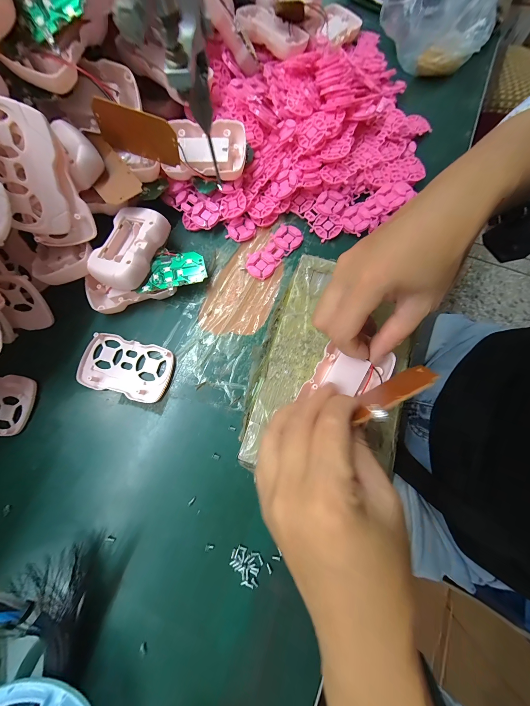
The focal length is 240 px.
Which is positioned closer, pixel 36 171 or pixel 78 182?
pixel 36 171

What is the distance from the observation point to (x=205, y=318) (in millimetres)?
249

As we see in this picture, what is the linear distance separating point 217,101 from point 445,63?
1.006ft

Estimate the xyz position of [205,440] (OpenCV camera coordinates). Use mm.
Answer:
(-55, 80, 218)

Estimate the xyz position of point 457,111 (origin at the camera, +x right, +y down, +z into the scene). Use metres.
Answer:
(0.263, -0.329, 0.324)

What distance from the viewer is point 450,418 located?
0.307m

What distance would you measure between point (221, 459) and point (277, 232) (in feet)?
0.811

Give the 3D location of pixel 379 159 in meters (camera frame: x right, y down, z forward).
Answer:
(0.133, -0.224, 0.276)

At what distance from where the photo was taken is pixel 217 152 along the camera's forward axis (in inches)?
9.58

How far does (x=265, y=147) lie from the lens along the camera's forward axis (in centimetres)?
26.5

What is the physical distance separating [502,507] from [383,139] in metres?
0.439

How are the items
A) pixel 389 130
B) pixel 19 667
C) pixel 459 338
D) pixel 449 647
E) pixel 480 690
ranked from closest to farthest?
1. pixel 19 667
2. pixel 389 130
3. pixel 459 338
4. pixel 480 690
5. pixel 449 647

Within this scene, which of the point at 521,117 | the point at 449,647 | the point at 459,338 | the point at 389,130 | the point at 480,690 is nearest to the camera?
the point at 521,117

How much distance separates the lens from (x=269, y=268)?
0.261 m

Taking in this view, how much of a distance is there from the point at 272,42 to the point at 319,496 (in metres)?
0.480

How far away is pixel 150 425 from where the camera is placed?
22.2 centimetres

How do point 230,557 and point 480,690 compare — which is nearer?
point 230,557

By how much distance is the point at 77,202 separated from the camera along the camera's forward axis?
21.4 cm

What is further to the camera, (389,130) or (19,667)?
(389,130)

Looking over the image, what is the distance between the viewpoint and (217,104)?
0.890ft

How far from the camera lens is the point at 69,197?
21.0 cm

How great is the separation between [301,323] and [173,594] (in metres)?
0.247
